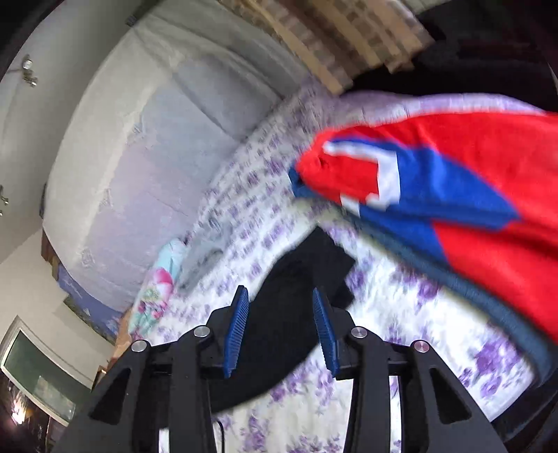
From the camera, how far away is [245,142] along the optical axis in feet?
2.609

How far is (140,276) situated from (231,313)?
1.327 m

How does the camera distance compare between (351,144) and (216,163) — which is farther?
(216,163)

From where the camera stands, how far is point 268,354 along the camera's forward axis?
19.7 centimetres

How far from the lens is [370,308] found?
6.01 inches

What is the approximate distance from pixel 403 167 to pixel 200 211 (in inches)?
34.06

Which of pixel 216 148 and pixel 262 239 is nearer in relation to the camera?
pixel 262 239

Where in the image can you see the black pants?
(307, 265)

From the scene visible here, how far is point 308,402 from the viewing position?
0.134 meters

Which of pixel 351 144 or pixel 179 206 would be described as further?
pixel 179 206

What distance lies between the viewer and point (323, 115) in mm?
566

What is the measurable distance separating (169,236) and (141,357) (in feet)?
3.589

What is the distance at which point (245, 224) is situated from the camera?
0.615m

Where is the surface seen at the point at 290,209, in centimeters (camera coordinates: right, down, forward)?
(1.8, -5.5, 41.9)

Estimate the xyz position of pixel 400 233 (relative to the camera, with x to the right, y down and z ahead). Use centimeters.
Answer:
(9.8, -0.3, 15.8)

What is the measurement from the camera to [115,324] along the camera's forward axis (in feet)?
4.298

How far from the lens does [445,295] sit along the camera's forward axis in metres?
0.112

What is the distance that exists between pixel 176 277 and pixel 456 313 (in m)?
0.973
